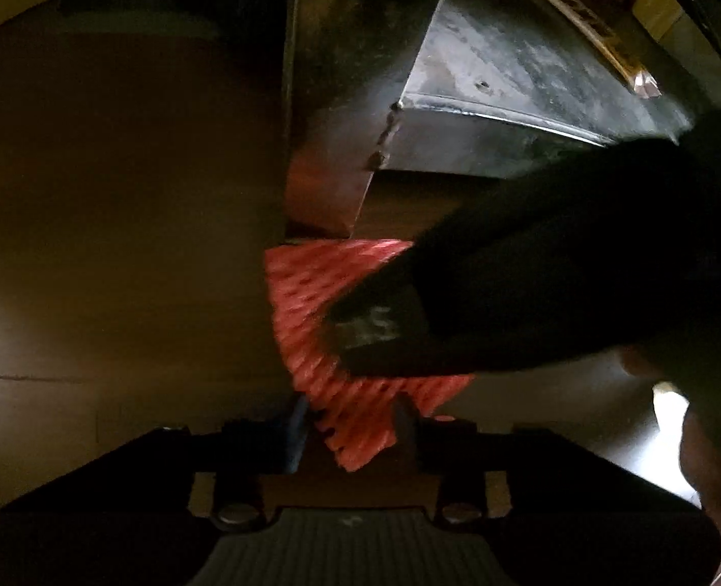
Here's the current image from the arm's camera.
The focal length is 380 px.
Question: Length of the straight line joining the point at column 236, row 313 and the point at column 186, row 369 (cm)?
Answer: 3.4

Question: Checking: how far is the point at column 87, row 315 from my camera right now (cm)?
Answer: 14.6

Question: Which sits in front relative to the camera, the point at column 236, row 313 or the point at column 71, row 84?
Answer: point at column 236, row 313

Question: Estimate how far from the lens the point at column 186, row 369 is. Use cm.
Answer: 15.2

